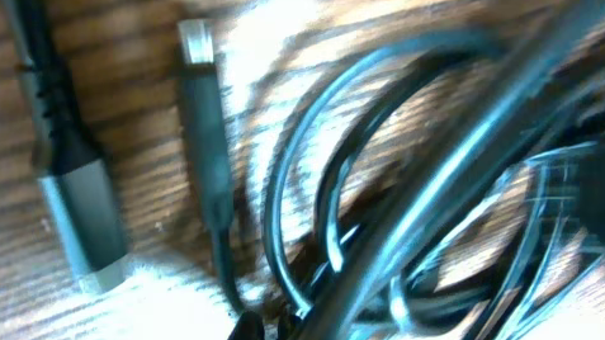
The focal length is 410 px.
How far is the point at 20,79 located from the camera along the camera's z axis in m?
0.06

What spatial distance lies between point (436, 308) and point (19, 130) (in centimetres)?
12.2

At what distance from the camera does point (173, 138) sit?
0.07 meters

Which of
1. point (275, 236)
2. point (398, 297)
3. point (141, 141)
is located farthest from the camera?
point (398, 297)

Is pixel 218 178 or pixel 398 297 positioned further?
pixel 398 297

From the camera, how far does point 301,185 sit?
90 millimetres

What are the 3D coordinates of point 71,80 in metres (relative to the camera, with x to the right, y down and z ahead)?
(-0.035, -0.014, 0.061)

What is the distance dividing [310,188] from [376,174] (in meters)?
0.02

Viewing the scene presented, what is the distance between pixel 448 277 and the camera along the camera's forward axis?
0.13 metres

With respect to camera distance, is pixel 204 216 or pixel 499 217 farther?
pixel 499 217

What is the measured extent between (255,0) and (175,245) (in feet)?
0.17

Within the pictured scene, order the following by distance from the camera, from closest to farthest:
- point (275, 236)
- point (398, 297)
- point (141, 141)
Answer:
point (141, 141) → point (275, 236) → point (398, 297)

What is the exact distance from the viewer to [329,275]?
10.2cm

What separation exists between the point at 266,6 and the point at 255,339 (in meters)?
0.06

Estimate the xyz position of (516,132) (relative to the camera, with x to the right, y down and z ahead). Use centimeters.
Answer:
(5.3, -0.9, 10.5)

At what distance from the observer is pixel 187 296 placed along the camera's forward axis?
94 mm

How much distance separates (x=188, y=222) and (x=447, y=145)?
62 mm

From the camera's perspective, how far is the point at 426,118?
9.4 cm

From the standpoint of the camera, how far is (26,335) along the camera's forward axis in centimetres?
8.2

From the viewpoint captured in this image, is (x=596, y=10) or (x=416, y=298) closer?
(x=596, y=10)

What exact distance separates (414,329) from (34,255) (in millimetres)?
107

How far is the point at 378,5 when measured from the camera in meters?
0.07

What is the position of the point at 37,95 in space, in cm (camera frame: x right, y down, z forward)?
(-4.0, -1.1, 5.9)
